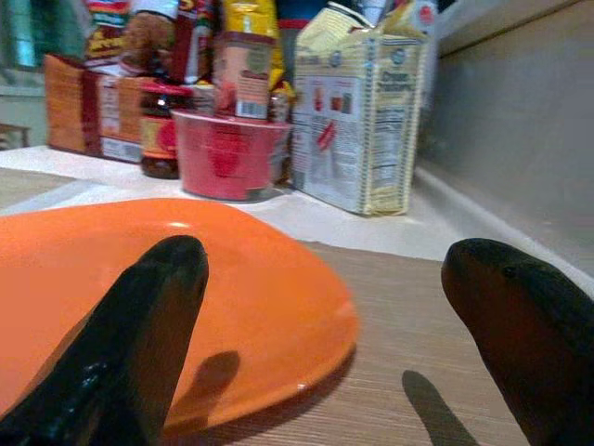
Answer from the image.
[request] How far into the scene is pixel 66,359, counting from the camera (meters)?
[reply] 0.056 meters
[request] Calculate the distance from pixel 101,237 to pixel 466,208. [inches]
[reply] 13.2 inches
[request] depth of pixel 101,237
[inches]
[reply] 9.9 inches
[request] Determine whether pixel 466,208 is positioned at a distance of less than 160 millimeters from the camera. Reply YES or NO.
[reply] NO
